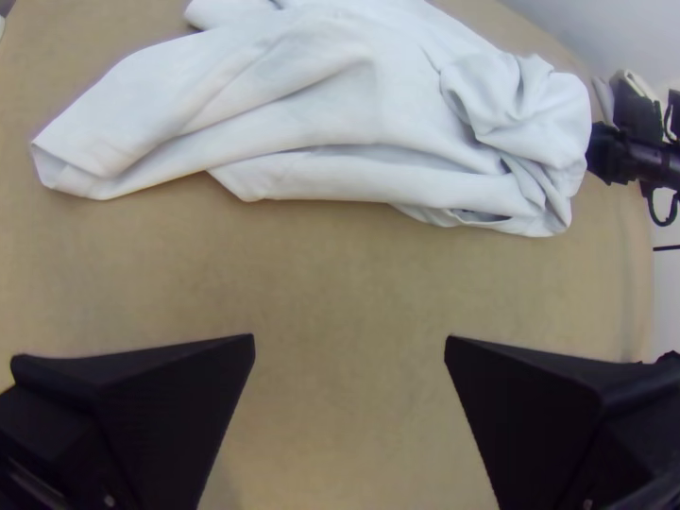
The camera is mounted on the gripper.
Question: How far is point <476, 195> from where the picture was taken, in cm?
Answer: Maybe 23.6cm.

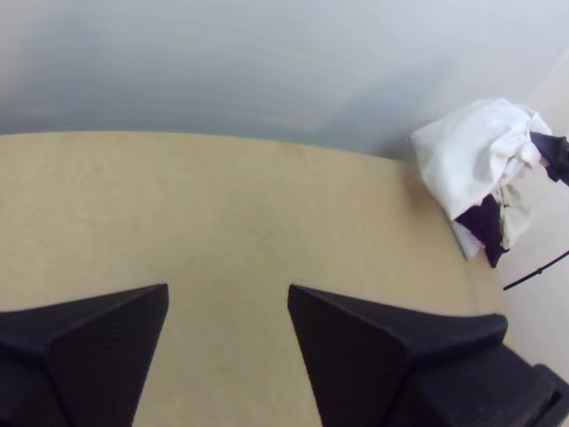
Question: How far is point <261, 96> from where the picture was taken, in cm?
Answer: Maybe 51.9cm.

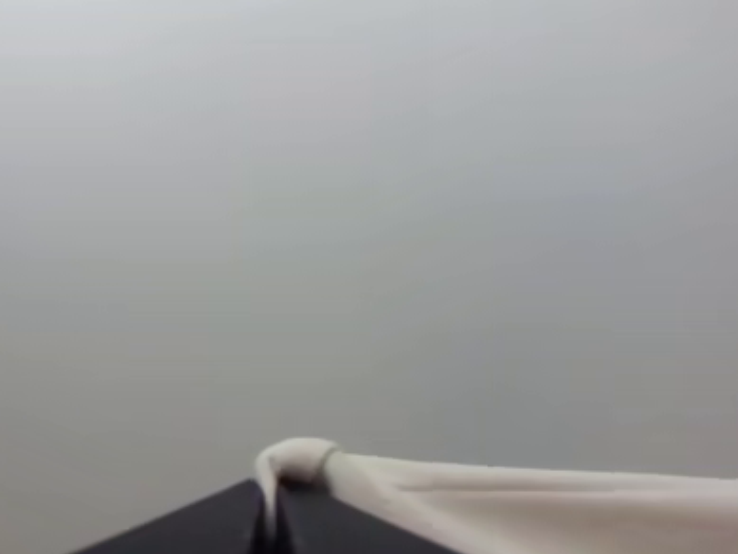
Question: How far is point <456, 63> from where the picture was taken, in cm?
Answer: Maybe 63.7cm.

